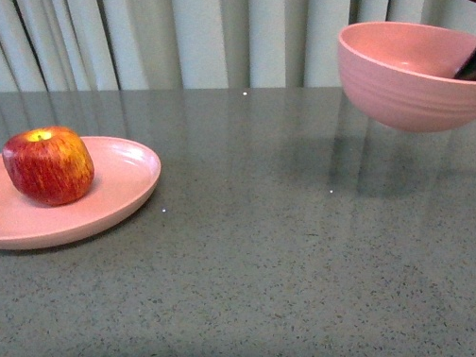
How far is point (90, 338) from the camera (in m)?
0.231
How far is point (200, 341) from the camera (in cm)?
22.9
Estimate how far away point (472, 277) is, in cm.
27.7
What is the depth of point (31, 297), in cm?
26.0
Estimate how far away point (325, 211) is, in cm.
35.2
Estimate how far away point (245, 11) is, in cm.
66.0
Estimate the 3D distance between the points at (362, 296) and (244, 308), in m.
0.084
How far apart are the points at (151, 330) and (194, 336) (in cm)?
2.9
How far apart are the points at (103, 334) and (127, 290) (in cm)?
3.9
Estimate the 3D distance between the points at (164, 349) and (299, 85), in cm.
63.0
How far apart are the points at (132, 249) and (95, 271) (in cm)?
3.4
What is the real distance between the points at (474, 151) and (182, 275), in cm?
41.2
